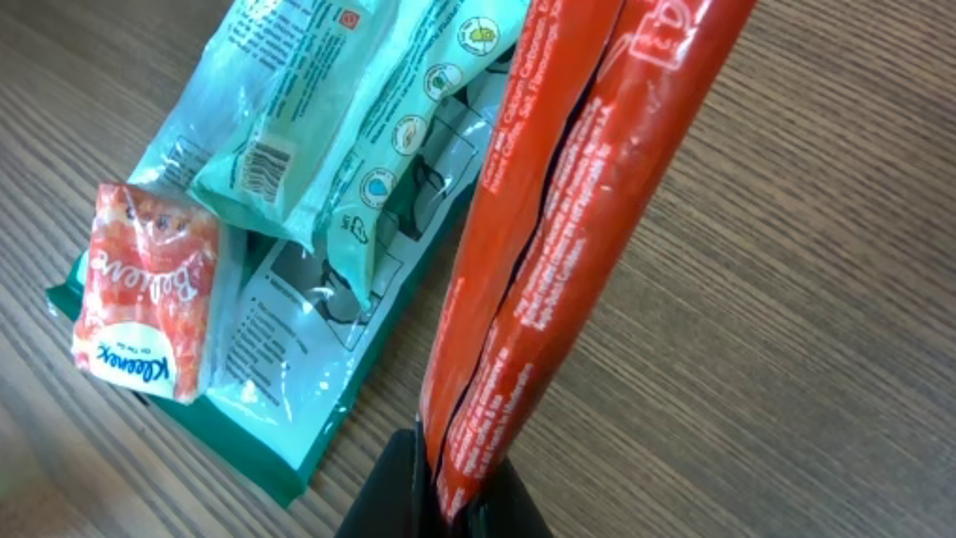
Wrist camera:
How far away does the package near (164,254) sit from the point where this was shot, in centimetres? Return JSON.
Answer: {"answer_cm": 22.0}
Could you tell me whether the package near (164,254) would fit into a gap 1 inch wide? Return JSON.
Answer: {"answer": false}
